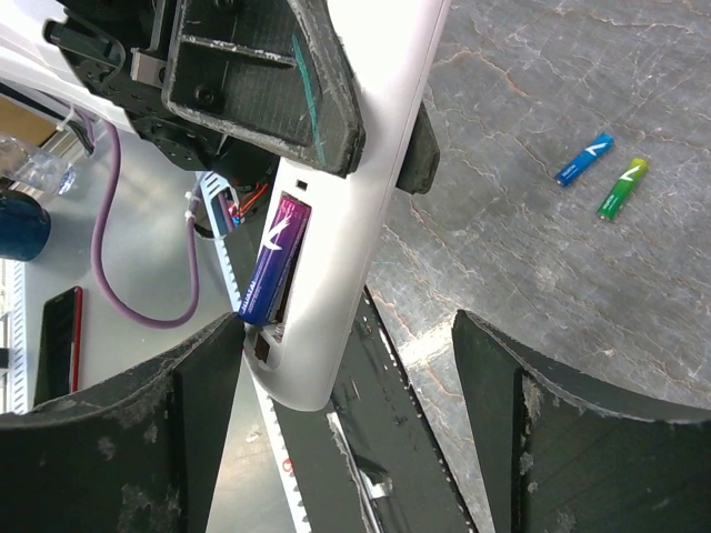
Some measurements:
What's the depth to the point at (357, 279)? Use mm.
126 millimetres
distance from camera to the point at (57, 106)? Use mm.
618 millimetres
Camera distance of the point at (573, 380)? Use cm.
8.7 centimetres
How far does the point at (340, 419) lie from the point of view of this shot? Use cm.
33.2 centimetres
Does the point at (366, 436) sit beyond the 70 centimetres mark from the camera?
no
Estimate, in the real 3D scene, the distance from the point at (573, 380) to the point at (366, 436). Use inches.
10.1 inches
